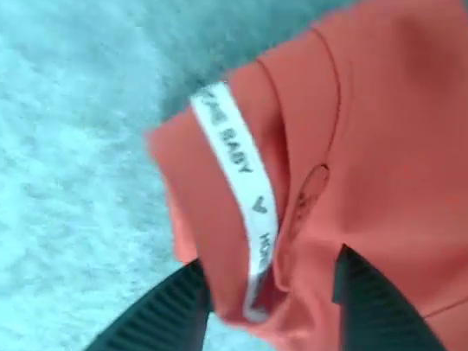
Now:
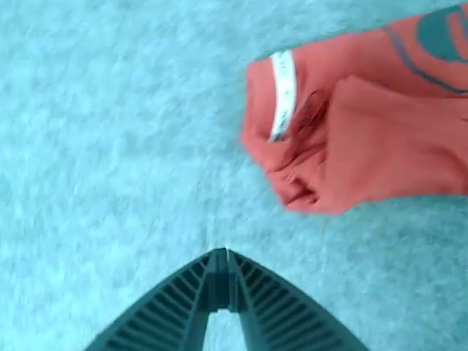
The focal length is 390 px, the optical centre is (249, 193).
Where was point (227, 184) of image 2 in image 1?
hidden
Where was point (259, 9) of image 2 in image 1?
out of view
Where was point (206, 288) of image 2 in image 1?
on the gripper
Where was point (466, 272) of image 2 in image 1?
out of view
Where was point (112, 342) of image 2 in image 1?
on the gripper
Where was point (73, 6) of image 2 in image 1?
out of view
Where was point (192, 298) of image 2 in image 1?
on the gripper
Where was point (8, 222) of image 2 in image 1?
out of view
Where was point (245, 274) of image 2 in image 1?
on the gripper
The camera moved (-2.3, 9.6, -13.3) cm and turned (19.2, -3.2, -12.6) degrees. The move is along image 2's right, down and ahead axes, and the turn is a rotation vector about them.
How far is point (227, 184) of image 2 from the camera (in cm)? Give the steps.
Match in image 1: hidden, so can't triangulate
Depth by eye ≈ 27.0 cm
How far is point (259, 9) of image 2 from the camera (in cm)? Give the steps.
Match in image 1: out of view, so can't triangulate
Depth by eye ≈ 26.5 cm
